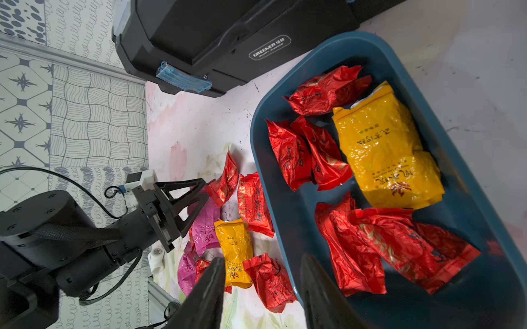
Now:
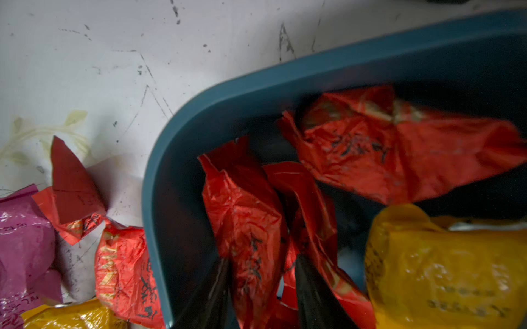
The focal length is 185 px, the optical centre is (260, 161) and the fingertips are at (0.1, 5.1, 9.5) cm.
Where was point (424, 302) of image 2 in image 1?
[356, 143]
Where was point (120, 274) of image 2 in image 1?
[246, 201]
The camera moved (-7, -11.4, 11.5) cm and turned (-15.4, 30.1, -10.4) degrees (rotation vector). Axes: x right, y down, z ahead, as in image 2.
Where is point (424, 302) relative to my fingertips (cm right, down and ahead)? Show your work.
Match in image 1: (356, 143)
Lens distortion: small
Without the rotation = (356, 143) rotated by (15.4, -30.1, 10.4) degrees = (259, 103)
Parallax in y = 103 - 302 = -199 px
Pixels from centre = 103 - 161 = -58 px
Depth = (focal length × move down - pixels from centre × move ahead) / parallax = (185 × (-11.4) - (-58) × 11.5) / (-199) = (-2109 - (-667)) / (-199) = -1442 / (-199) = 7.2 cm
Right of the camera ≈ 6.5 cm
Down from the camera ≈ 5.2 cm
Offset = (right, down, depth) - fingertips = (6.5, 5.2, 7.2) - (0.1, 5.1, 9.5) = (6.4, 0.1, -2.3) cm
Between the fingers? no
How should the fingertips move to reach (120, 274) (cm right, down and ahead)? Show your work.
Match in image 1: (246, 201)
Lens distortion: small
Without the rotation = (246, 201) rotated by (15.4, -30.1, 10.4) degrees = (131, 139)
Parallax in y = 139 - 274 = -135 px
Pixels from centre = 139 - 161 = -22 px
Depth = (focal length × move down - pixels from centre × move ahead) / parallax = (185 × (-11.4) - (-22) × 11.5) / (-135) = (-2109 - (-253)) / (-135) = -1856 / (-135) = 13.7 cm
Right of the camera ≈ -10.4 cm
Down from the camera ≈ 7.8 cm
Offset = (right, down, depth) - fingertips = (-10.4, 7.8, 13.7) - (0.1, 5.1, 9.5) = (-10.5, 2.7, 4.2) cm
Between the fingers? no
